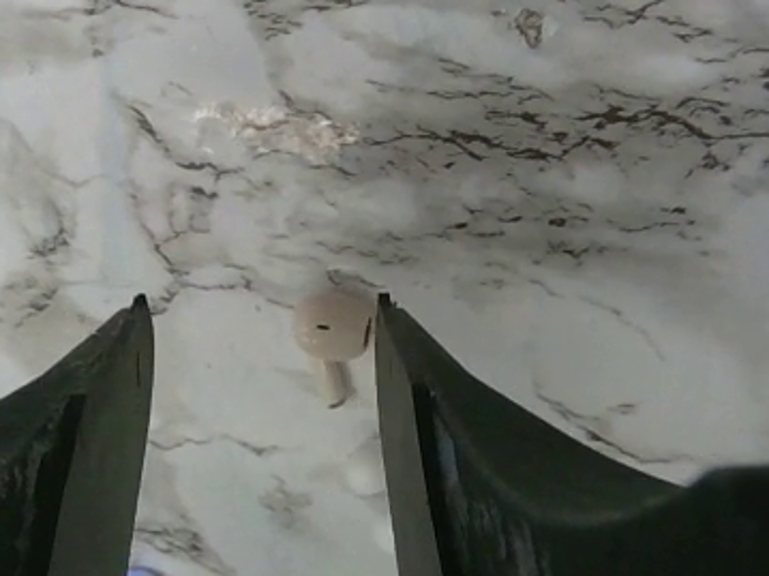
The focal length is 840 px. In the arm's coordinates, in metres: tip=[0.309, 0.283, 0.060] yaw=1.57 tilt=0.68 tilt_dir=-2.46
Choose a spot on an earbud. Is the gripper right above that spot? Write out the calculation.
Earbud: at (330, 322)
Spot straight below the gripper: (360, 242)
Error right in the image: about -0.005 m
Error up in the image: about -0.019 m
Image right, in the arm's axes = (cos(yaw), sin(yaw)) = (cos(1.57), sin(1.57)) = (0.001, 1.000)
Image up, in the arm's axes = (-sin(yaw), cos(yaw)) = (-1.000, 0.001)
Move = error right * image right + error up * image up = -0.005 * (0.001, 1.000) + (-0.019) * (-1.000, 0.001) = (0.019, -0.005) m
Target = tip + move = (0.309, 0.283) + (0.019, -0.005) = (0.328, 0.278) m
Distance to move = sqrt(0.019^2 + (-0.005)^2) = 0.01965 m
Lined up (within 0.02 m)? 0.01965 < 0.02, so yes
